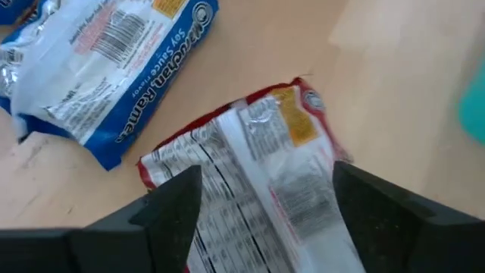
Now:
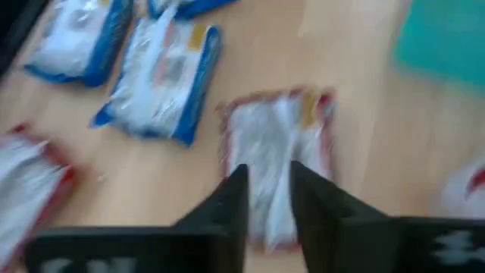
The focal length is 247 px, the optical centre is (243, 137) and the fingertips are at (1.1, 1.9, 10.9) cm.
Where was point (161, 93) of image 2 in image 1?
[88, 63]
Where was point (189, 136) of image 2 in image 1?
[113, 153]
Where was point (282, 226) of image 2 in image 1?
out of view
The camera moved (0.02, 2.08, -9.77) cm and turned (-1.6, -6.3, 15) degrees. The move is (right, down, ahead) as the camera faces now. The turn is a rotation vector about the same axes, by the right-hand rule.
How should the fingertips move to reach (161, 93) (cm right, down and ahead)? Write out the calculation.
In image 1: (88, 63)
Lens distortion: small
Without the rotation = (88, 63) rotated by (1.6, 6.3, -15) degrees = (109, 97)
Disparity in x = 109 - 161 = -52 px
Pixels from centre = 109 - 243 = -134 px
Depth = (focal length × move right - pixels from centre × move ahead) / disparity = (247 × 0.02 - (-134) × (-9.77)) / (-52) = (4.94 - 1309.18) / (-52) = -1304.24 / (-52) = 25.1 cm
Right of the camera = (x - centre x) × depth / focal length = (161 - 243) × 25.1 / 247 = -8.3 cm
Down from the camera = (y - centre y) × depth / focal length = (93 - 137) × 25.1 / 247 = -4.5 cm
From the fingertips = (right, down, depth) - fingertips = (-8.3, -4.5, 25.1) - (1.1, 1.9, 10.9) = (-9.4, -6.4, 14.2) cm
If I closed now, would that point be between the fingertips? no
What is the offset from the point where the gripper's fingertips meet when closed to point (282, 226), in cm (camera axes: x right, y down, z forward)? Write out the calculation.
In image 1: out of view, so can't triangulate
Depth by eye ≈ 19.1 cm
Right of the camera = (x - centre x) × depth / focal length = (282 - 243) × 19.1 / 247 = 3.0 cm
Down from the camera = (y - centre y) × depth / focal length = (226 - 137) × 19.1 / 247 = 6.9 cm
From the fingertips = (right, down, depth) - fingertips = (3.0, 6.9, 19.1) - (1.1, 1.9, 10.9) = (1.9, 5.0, 8.2) cm
If I closed now, would that point be between the fingertips? no
